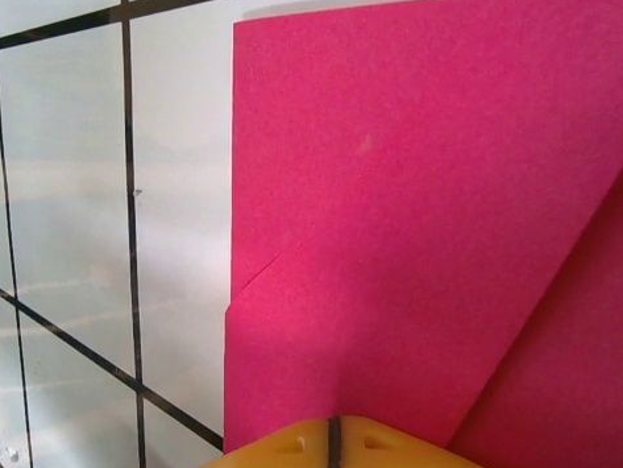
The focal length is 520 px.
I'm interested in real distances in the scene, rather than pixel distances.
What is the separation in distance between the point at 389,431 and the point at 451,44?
58mm

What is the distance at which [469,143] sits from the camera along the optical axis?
69 mm

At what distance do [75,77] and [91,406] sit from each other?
105mm

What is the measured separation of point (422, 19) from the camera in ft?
0.236

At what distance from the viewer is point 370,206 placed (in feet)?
0.267

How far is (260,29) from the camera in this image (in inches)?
3.75

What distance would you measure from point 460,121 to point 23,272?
192mm

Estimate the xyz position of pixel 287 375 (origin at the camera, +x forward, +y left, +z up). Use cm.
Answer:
(10.0, 0.5, -2.7)

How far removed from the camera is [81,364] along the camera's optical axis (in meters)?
0.175

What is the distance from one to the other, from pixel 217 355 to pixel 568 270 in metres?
0.080

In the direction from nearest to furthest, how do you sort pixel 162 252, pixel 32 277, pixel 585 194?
1. pixel 585 194
2. pixel 162 252
3. pixel 32 277

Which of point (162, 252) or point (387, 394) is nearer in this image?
point (387, 394)

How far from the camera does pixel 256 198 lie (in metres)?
0.101

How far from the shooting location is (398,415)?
0.083 meters

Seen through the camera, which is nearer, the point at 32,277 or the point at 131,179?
the point at 131,179

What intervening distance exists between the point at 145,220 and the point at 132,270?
0.054 feet

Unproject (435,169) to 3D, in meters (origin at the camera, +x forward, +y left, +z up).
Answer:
(0.073, -0.017, 0.009)

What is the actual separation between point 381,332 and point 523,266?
0.026m

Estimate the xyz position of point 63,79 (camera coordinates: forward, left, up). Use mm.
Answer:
(158, 74, 46)

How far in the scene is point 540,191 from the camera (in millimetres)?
64

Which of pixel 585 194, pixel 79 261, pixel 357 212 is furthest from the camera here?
pixel 79 261

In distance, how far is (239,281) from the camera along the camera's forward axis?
10.9 centimetres

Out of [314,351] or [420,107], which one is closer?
[420,107]
